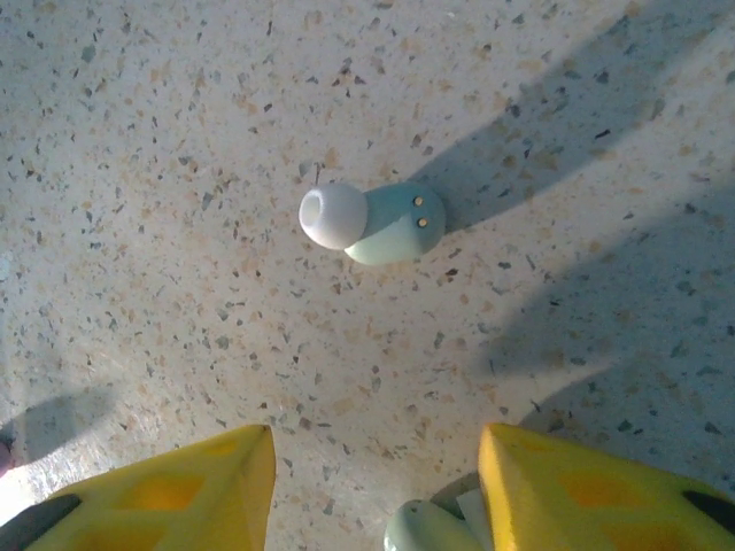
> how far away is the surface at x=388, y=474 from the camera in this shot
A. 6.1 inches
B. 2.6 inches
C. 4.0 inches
C
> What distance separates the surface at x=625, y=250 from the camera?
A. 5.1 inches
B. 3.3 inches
B
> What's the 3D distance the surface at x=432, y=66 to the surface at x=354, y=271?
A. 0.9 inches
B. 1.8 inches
B
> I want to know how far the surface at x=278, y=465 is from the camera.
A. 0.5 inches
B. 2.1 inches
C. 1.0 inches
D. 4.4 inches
D
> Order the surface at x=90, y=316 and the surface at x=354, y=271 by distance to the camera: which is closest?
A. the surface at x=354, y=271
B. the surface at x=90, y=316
A
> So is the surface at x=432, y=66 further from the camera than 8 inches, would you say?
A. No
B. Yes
A
